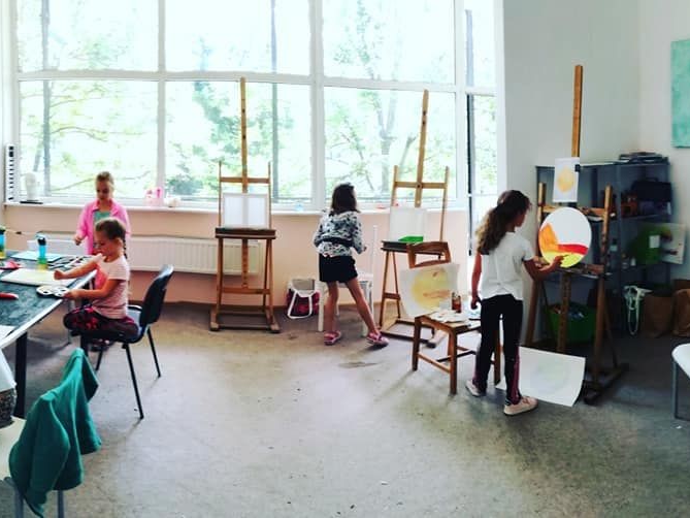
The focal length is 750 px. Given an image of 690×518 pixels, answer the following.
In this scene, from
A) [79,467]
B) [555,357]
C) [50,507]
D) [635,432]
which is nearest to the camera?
[79,467]

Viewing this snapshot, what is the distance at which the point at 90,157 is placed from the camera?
6.59m

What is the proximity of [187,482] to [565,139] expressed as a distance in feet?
12.1

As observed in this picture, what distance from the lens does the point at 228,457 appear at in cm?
346

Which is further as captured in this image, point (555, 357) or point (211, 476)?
point (555, 357)

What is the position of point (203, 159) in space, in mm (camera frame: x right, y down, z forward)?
(-1254, -883, 6570)

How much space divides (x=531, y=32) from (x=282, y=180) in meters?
2.46

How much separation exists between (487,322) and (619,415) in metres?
0.85

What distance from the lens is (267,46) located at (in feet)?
21.4

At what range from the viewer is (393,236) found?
5.89 meters

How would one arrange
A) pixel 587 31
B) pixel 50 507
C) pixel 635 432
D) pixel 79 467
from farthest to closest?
pixel 587 31
pixel 635 432
pixel 50 507
pixel 79 467

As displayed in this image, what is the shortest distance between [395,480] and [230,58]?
4396mm

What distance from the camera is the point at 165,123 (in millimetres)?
6522

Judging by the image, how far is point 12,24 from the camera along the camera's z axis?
253 inches

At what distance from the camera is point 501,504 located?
10.1 ft

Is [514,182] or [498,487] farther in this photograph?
[514,182]

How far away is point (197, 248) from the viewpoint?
6.35 m

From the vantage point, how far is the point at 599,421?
4017 millimetres

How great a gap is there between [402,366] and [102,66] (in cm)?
381

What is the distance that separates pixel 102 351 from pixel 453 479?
249 cm

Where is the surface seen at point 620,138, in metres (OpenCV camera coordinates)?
(2.15, -0.94, 5.96)

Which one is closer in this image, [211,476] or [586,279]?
[211,476]

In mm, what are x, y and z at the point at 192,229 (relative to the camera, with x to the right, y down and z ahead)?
(-1321, -254, 6402)
